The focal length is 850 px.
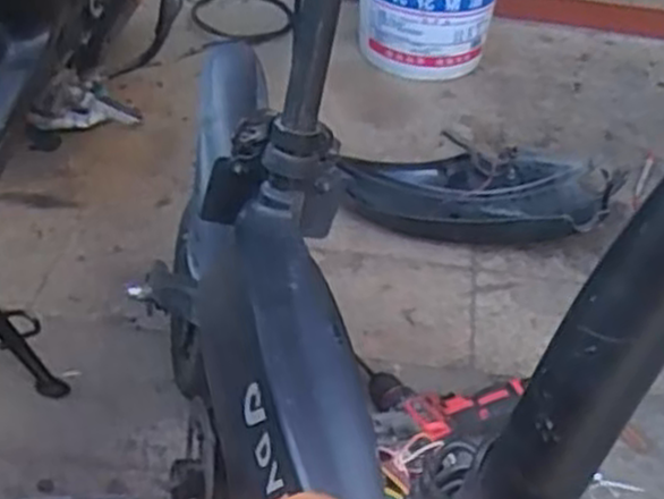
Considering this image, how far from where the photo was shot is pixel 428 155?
4.807ft

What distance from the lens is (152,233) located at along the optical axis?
1.262 meters

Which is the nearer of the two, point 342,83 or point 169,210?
point 169,210

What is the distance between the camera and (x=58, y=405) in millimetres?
1040

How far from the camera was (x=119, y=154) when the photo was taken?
54.27 inches

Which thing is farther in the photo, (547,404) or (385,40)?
(385,40)

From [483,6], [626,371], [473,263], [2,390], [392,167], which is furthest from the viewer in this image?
[483,6]

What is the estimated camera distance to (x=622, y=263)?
0.920ft

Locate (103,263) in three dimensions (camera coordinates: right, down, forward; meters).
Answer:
(-0.318, 0.019, 1.218)

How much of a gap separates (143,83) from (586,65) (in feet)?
2.845

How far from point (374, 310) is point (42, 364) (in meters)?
0.427

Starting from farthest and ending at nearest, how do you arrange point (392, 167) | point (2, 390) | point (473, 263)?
point (392, 167) > point (473, 263) > point (2, 390)

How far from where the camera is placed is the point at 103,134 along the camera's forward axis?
55.96 inches

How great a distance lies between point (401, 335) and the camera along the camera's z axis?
115.4cm

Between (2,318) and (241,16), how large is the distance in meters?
0.941

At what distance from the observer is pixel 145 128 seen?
143.6 cm

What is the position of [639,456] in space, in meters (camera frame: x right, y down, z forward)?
(0.373, 0.251, 1.028)

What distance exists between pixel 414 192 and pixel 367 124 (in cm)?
21.2

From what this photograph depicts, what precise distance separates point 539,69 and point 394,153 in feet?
1.372

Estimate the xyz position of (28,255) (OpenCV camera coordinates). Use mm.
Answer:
(-433, 8, 1254)

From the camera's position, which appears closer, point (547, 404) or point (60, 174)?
point (547, 404)

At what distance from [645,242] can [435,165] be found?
1131mm

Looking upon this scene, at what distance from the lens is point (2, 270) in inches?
48.97
